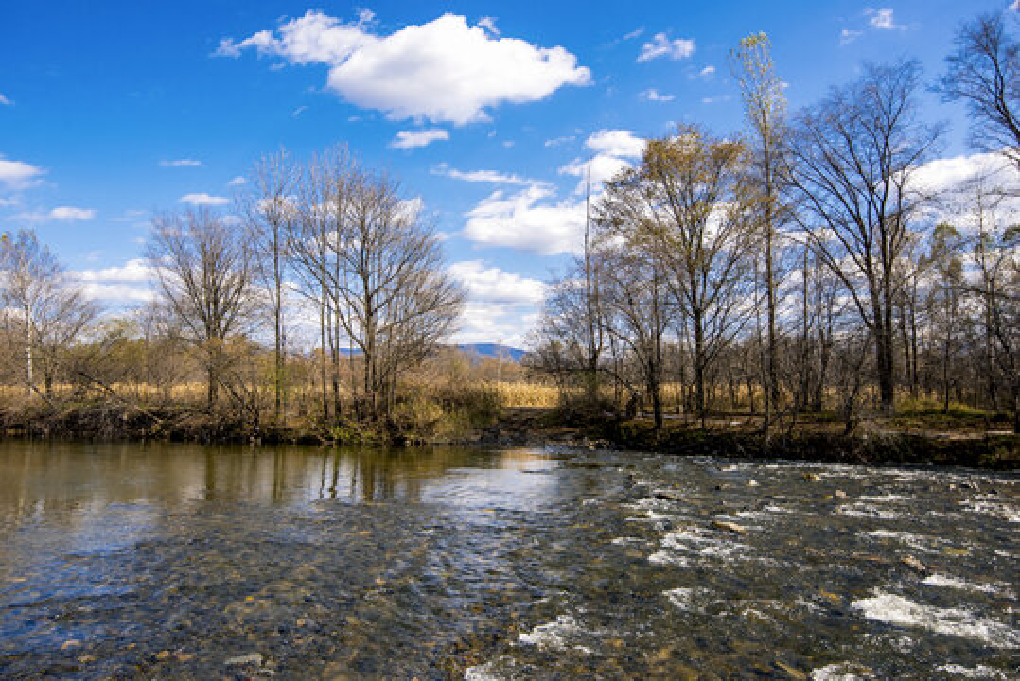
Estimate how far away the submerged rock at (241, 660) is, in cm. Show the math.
Edges: (225, 660), (263, 660)
Physical span ~ 31.2 cm
Apparent span = 263 - 225 = 38 px
Focal length ~ 590 px
Distance from the camera = focal length * physical span / apparent span = 590 * 31.2 / 38 = 484.4 cm
